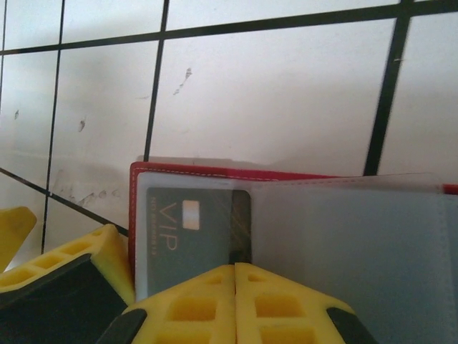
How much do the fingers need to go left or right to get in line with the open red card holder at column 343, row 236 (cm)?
Right 3.2 cm.
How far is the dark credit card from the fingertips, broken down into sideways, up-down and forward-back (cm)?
Left 1.9 cm, up 0.4 cm, forward 2.4 cm.
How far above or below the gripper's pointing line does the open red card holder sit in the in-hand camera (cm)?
Up 1.9 cm.
